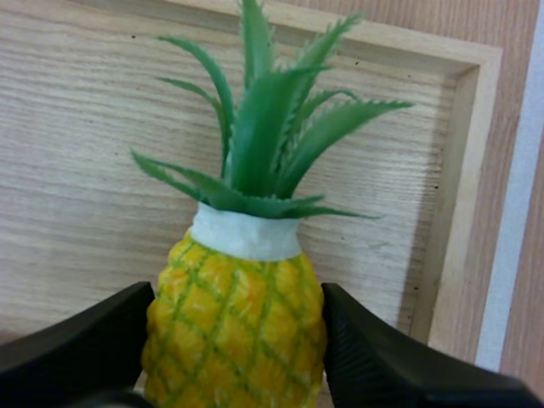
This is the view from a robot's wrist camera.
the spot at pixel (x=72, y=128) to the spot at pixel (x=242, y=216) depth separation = 4 cm.
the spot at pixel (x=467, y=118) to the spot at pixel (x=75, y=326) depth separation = 5 cm.
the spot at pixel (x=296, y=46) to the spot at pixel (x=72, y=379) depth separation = 6 cm.
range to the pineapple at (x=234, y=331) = 8 cm.
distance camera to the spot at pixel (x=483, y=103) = 12 cm.
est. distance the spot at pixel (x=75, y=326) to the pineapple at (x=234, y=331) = 4 cm.
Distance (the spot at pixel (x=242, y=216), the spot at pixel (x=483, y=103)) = 10 cm.
